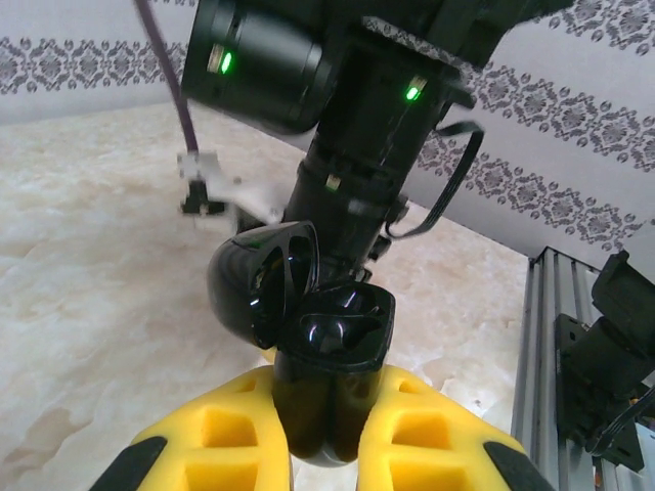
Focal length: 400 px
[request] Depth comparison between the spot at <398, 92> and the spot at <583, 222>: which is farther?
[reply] The spot at <583, 222>.
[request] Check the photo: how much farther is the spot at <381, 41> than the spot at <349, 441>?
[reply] 102 millimeters.
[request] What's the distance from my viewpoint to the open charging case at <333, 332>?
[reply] 78 millimeters.
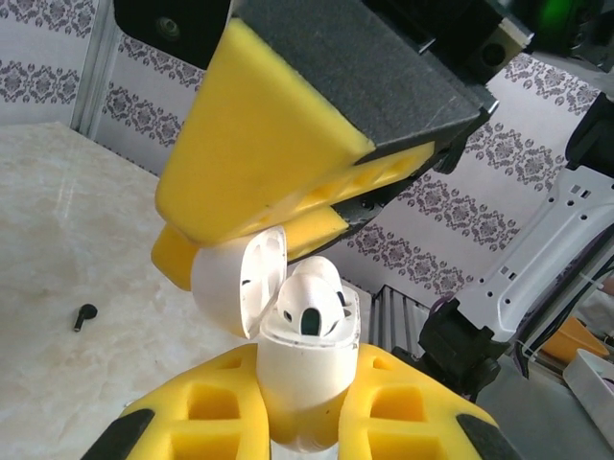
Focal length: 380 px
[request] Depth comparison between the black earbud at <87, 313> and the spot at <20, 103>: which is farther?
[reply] The spot at <20, 103>.
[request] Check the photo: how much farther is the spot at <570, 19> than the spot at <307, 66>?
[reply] 98 millimeters.
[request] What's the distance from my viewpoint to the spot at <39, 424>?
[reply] 276 millimeters.
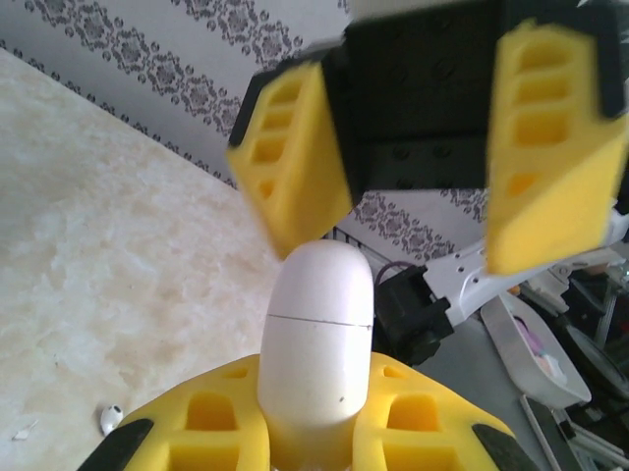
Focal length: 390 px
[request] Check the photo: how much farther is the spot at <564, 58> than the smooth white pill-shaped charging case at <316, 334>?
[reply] 25 millimeters.
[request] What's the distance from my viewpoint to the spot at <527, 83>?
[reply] 89 millimeters.
